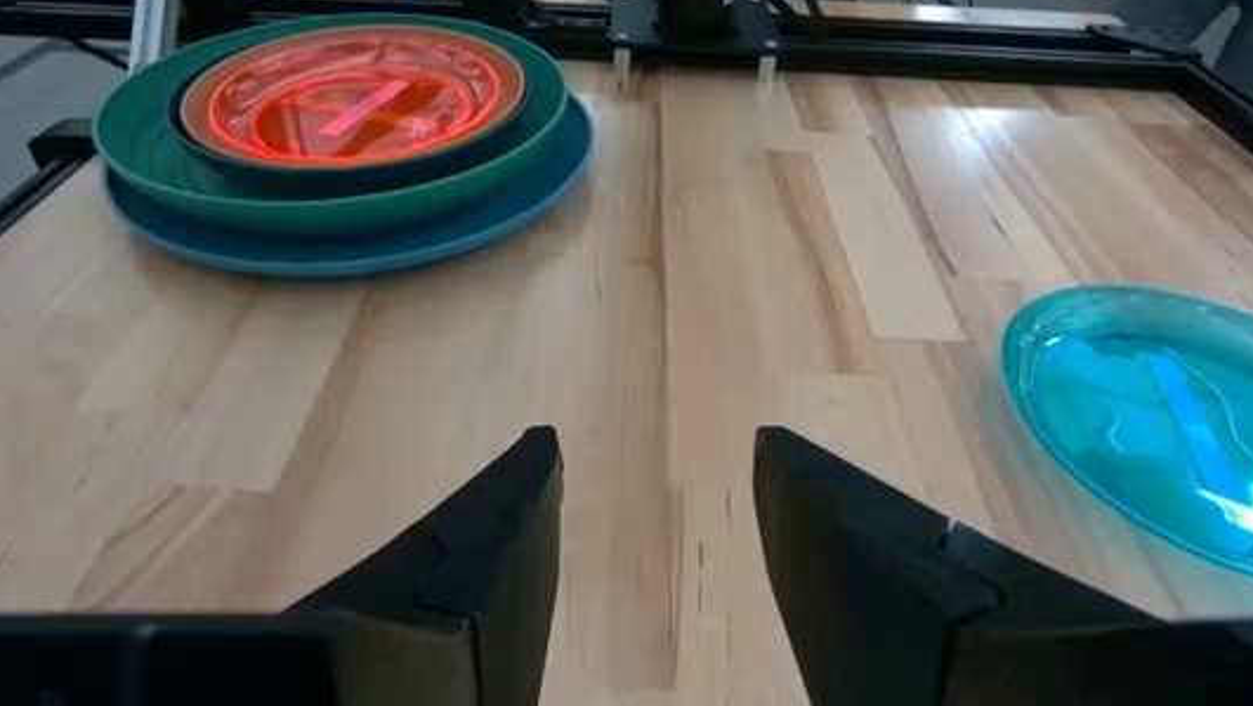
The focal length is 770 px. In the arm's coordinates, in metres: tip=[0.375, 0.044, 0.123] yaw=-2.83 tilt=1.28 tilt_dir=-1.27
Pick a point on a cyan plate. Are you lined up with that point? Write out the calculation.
Cyan plate: pixel (1181, 426)
Spot straight below the gripper: below the image
Gap right in the image ≈ 0.227 m
Gap up in the image ≈ 0.141 m
Image right, in the arm's axes = (cos(yaw), sin(yaw)) = (cos(-2.83), sin(-2.83)) = (-0.952, -0.307)
Image up, in the arm's axes = (-sin(yaw), cos(yaw)) = (0.307, -0.952)
Move = gap right × image right + gap up × image up = 0.227 × (-0.952, -0.307) + 0.141 × (0.307, -0.952) = (-0.173, -0.204) m
New position = tip + move = (0.375, 0.044) + (-0.173, -0.204) = (0.202, -0.160) m
Length of the move = √((-0.173)² + (-0.204)²) = 0.267 m
Lined up (within 0.02 m)? 0.267 ≥ 0.02, so no
